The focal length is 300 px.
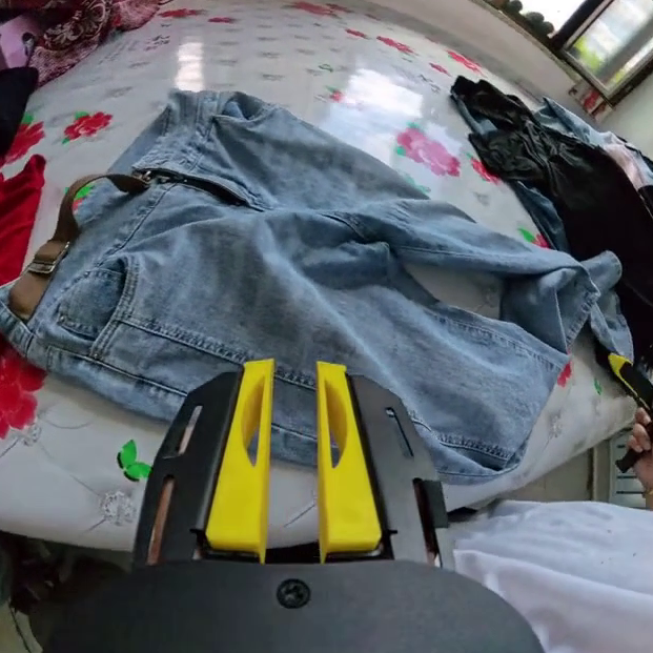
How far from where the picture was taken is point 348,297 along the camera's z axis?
0.948 feet

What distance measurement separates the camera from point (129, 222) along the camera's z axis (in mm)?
240

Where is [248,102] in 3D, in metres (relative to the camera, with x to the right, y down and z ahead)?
(-0.095, -0.302, 0.326)

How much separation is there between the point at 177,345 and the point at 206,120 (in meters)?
0.296

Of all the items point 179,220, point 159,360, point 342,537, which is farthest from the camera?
point 179,220

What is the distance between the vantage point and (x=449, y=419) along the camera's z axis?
0.263 m

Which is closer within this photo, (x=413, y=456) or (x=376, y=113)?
(x=413, y=456)

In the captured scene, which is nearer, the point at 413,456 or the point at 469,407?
the point at 413,456

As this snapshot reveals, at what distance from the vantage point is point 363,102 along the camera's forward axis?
1.577 feet

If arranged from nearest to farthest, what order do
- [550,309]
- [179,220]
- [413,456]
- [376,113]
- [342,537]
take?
1. [342,537]
2. [413,456]
3. [179,220]
4. [550,309]
5. [376,113]

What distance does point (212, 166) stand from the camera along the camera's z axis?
0.299m

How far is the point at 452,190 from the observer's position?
446 millimetres

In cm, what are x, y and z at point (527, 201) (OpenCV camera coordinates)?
(42.4, -27.2, 52.1)

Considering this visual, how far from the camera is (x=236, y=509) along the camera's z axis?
0.060 m

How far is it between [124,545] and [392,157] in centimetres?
58.4

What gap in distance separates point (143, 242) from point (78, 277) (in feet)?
0.227

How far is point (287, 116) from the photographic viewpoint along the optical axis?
0.333 meters

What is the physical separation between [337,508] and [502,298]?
0.421 meters

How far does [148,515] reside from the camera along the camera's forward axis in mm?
54

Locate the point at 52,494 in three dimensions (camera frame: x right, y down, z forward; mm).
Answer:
(-227, 133, 149)

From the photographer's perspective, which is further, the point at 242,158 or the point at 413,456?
the point at 242,158

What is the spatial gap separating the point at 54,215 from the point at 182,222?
16.9cm

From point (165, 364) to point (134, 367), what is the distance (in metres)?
0.026
